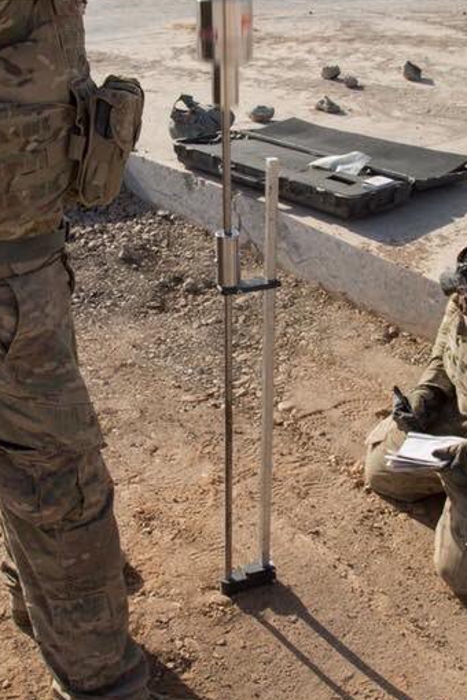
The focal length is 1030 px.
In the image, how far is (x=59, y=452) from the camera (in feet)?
8.04

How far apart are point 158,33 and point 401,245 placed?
5.31 metres

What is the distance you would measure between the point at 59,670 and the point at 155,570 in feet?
2.37

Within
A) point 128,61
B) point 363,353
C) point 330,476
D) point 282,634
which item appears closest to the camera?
point 282,634

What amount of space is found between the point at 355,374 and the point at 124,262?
65.4 inches

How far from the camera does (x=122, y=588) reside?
2.65 m

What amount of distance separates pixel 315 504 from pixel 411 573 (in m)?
0.47

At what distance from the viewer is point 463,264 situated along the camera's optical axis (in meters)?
3.20

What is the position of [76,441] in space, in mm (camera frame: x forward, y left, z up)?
(2449, 367, -213)

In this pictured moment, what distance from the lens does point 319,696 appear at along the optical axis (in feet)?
9.35

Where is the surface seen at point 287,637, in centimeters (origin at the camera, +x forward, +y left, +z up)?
(305, -16, -84)

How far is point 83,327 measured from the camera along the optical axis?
4.93m

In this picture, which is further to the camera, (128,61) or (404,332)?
(128,61)

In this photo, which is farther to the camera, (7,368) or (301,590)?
(301,590)

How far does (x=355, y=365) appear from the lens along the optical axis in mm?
4449

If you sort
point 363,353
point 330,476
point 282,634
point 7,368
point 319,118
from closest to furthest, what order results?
point 7,368
point 282,634
point 330,476
point 363,353
point 319,118

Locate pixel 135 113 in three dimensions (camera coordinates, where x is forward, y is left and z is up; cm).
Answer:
(239, 23, 55)

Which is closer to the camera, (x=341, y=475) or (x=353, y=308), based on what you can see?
(x=341, y=475)

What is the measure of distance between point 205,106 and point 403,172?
157cm

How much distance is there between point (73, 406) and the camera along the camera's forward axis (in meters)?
2.44

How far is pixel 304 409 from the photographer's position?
4174mm

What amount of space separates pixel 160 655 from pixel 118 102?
5.20 ft

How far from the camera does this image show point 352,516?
354 cm
